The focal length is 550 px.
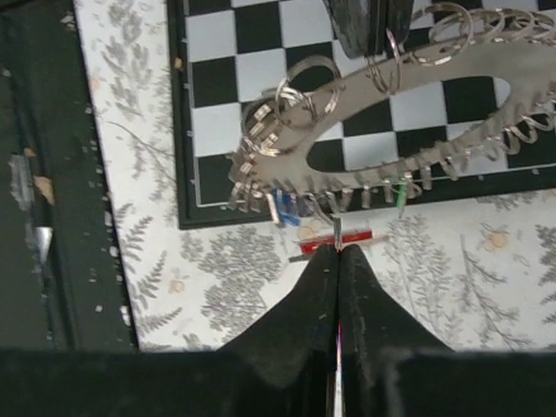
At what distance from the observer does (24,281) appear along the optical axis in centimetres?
44.1

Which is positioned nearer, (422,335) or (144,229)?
(422,335)

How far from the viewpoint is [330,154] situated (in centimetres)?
37.5

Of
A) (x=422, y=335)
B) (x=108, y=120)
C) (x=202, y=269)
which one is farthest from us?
(x=108, y=120)

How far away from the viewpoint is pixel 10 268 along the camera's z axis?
0.45 m

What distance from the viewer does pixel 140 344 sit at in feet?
1.37

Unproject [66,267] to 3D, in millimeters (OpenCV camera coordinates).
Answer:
(-158, 44, 436)

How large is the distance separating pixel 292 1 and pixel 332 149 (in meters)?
0.11

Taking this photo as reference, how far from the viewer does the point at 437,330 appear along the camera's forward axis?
0.37 metres

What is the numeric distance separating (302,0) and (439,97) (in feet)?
0.40

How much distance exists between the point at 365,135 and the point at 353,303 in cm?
28.4

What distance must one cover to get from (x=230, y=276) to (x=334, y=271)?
292mm

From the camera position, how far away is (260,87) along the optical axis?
0.39 m

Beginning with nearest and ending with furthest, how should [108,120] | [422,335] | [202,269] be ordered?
1. [422,335]
2. [202,269]
3. [108,120]

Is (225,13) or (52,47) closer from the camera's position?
(225,13)

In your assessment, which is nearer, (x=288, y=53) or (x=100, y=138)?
(x=288, y=53)

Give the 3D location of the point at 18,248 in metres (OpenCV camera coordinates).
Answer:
(-0.197, 0.030, 0.445)

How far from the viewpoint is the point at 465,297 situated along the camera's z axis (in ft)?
1.20

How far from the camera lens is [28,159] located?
0.45 meters

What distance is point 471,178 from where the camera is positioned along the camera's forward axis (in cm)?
35.2

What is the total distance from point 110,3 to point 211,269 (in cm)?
23.0

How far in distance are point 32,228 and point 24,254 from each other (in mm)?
21

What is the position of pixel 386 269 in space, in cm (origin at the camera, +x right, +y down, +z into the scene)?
(7.6, 4.3, 37.9)
